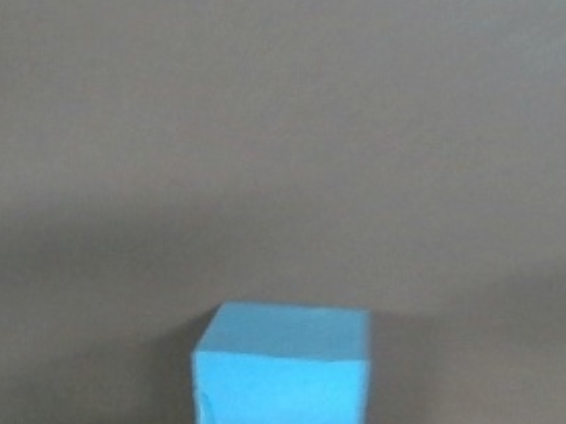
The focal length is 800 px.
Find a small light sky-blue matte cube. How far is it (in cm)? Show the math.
Pixel: (279, 367)
Edge pixels: (197, 406), (362, 413)
Size in pixels = sqrt((362 - 197)^2 + (413 - 406)^2) = 165 px
Actual size ≈ 5.6 cm
Depth = focal length * actual size / size in pixels = 800 * 5.6 / 165 = 27.2 cm
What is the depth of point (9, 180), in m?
0.327
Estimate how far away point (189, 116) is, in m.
0.321
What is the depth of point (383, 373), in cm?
33.9
